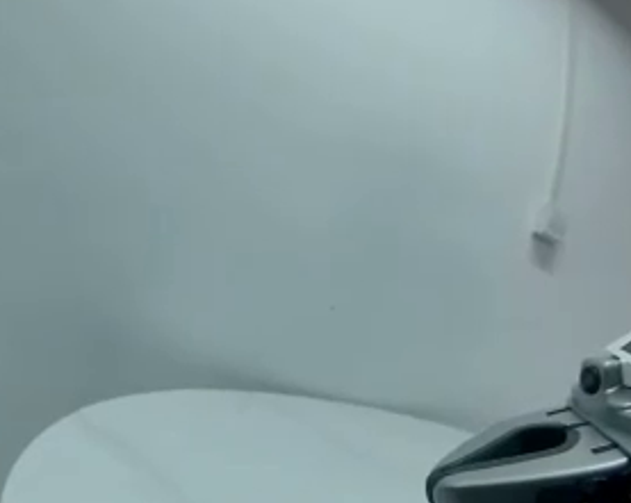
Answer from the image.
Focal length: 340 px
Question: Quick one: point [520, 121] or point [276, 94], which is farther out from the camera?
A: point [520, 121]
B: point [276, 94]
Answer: A

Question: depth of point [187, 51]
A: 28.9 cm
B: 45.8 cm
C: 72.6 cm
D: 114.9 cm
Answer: C

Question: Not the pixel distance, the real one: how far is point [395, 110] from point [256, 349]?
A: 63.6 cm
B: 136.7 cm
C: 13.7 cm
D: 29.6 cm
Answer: A

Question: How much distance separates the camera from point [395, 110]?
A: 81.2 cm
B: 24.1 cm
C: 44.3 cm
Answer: A

